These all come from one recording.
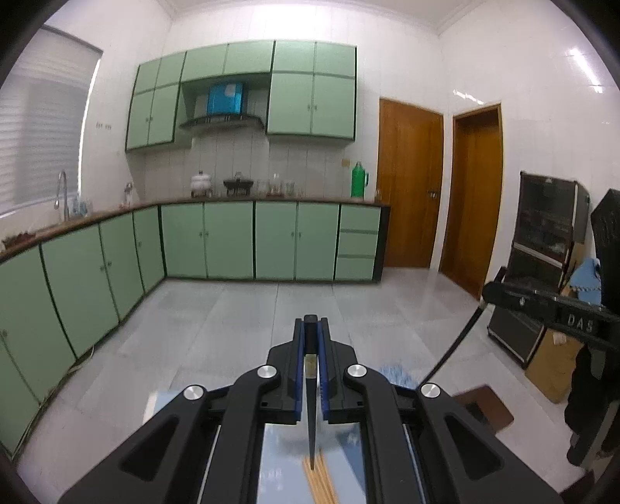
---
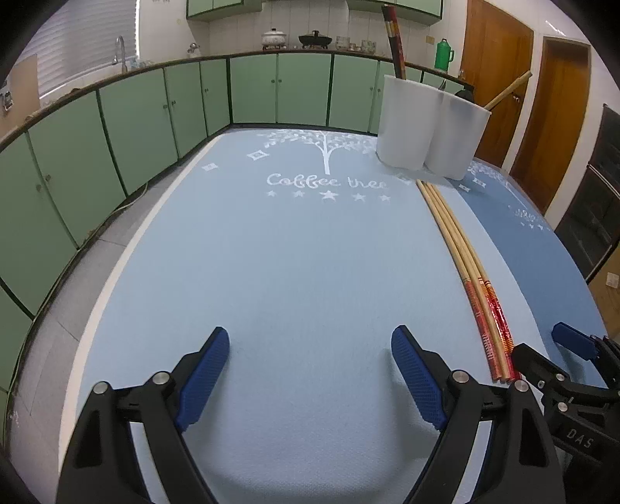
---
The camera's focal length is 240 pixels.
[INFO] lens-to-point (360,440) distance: 0.09 m
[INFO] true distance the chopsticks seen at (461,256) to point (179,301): 0.22 m
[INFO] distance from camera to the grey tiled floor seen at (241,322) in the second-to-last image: 1.56 m
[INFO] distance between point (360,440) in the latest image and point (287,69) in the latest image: 2.23 m
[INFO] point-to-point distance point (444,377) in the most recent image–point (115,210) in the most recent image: 1.51 m
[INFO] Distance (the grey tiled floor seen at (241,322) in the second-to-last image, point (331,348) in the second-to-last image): 1.59 m
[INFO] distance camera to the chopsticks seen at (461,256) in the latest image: 0.18 m
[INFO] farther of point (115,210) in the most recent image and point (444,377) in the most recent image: Point (115,210) in the most recent image
